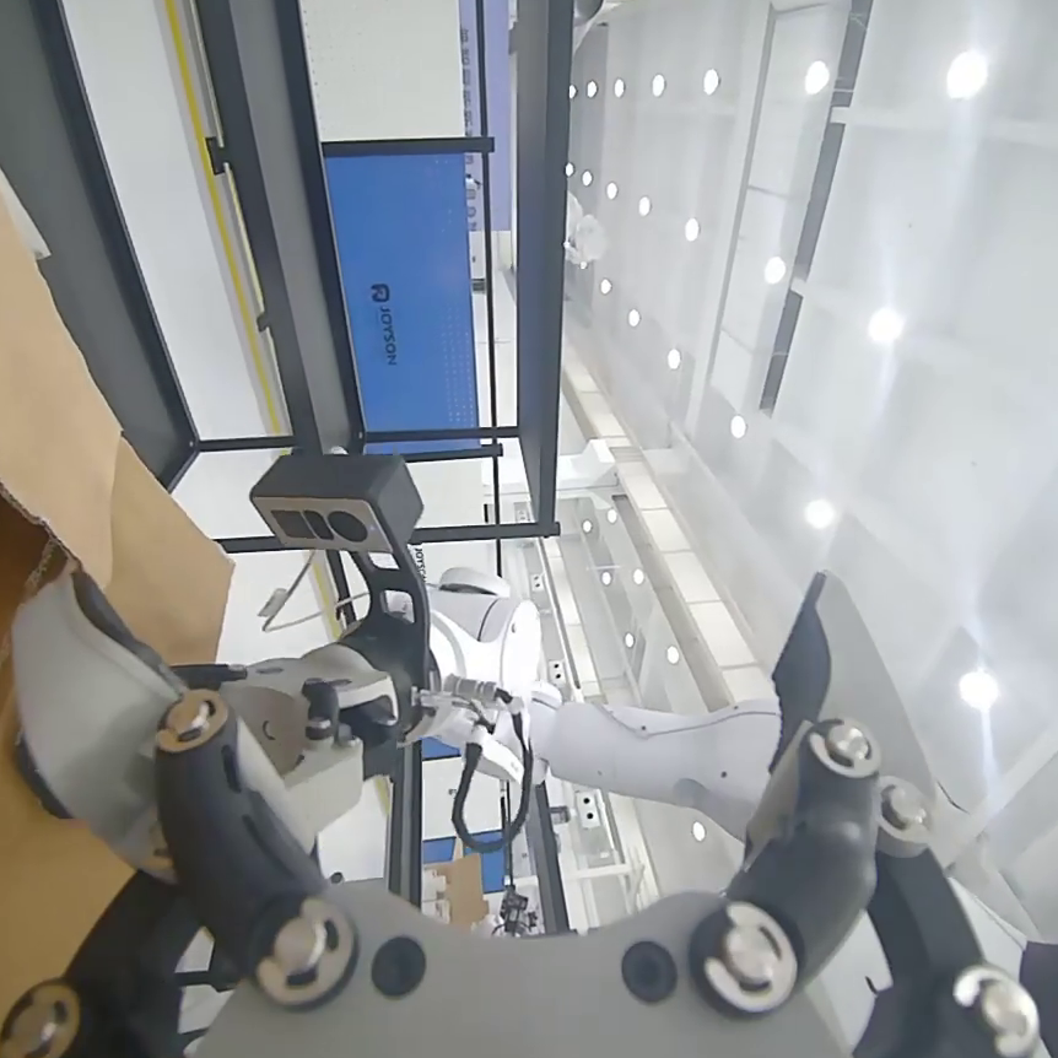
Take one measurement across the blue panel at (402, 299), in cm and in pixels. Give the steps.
Physical size ≈ 126.6 cm
Opposite edges: (396, 155), (408, 431)
Size in pixels = √((408 − 396)² + (431 − 155)²) = 276 px
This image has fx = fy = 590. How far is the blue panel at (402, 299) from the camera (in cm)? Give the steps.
Depth = focal length × physical size / size in pixels = 590 × 126.6 / 276 = 270.6 cm
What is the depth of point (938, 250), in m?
3.620
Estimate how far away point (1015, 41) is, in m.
2.893
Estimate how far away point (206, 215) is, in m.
2.378
